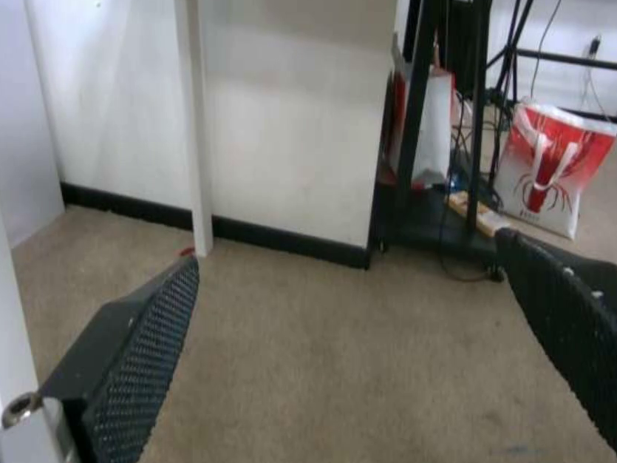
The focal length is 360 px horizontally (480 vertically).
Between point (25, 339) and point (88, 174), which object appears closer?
point (25, 339)

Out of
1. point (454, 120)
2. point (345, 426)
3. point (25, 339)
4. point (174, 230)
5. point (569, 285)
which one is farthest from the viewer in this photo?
point (454, 120)

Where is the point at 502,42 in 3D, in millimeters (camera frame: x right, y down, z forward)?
(1347, -983, 2444)

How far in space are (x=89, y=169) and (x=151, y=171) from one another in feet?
0.625

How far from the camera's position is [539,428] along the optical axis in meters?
0.645

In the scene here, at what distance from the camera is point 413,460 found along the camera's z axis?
0.583 metres

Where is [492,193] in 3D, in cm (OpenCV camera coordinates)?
(65.0, -10.0, 125.2)

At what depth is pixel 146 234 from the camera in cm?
98.8

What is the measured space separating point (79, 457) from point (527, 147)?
1369 millimetres

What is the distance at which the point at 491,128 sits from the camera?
1.797m

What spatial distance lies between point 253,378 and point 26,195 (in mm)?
706

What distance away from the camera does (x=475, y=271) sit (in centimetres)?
99.2

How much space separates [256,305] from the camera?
820 mm

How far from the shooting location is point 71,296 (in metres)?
0.796

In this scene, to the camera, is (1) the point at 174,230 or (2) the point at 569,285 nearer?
(2) the point at 569,285

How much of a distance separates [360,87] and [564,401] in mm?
633

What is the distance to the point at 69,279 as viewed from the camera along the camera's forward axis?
834mm

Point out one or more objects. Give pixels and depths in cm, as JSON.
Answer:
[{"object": "red-and-white paper bag", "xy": [556, 168], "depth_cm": 113.4}, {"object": "black stand", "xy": [434, 138], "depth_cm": 102.0}]
